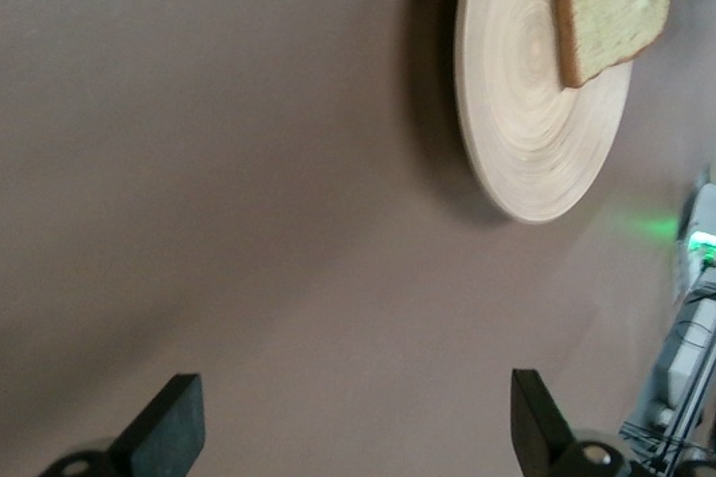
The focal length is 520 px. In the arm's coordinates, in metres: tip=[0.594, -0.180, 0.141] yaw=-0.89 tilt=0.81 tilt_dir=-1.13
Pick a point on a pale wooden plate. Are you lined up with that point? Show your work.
Pale wooden plate: at (539, 137)
Where the gripper would land, going straight down: (171, 260)
Offset right in the image ≈ 0.345 m
Offset up in the image ≈ 0.016 m
Image right, in the arm's axes = (cos(yaw), sin(yaw)) = (cos(-0.89), sin(-0.89)) = (0.629, -0.777)
Image up, in the arm's axes = (-sin(yaw), cos(yaw)) = (0.777, 0.629)
Move = offset right × image right + offset up × image up = 0.345 × (0.629, -0.777) + 0.016 × (0.777, 0.629) = (0.229, -0.258) m
Target = tip + move = (0.594, -0.180) + (0.229, -0.258) = (0.823, -0.438) m
Distance to move = √(0.229² + (-0.258)²) = 0.345 m
Lined up (within 0.02 m)? 0.345 ≥ 0.02, so no
